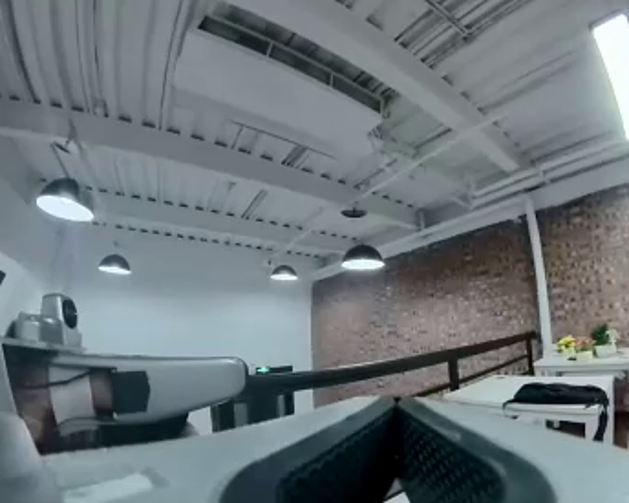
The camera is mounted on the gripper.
depth reading for the spot at 558,403	0.8 m
viewer distance to the spot at 328,139	2.2 m
estimated depth of the spot at 401,319	4.2 m
farther of the spot at 315,214 and the spot at 280,271	the spot at 280,271
the spot at 308,357 camera depth	6.6 m
the spot at 264,116 distance to camera	2.0 m
real distance the spot at 315,214 to the spot at 280,271	1.4 m
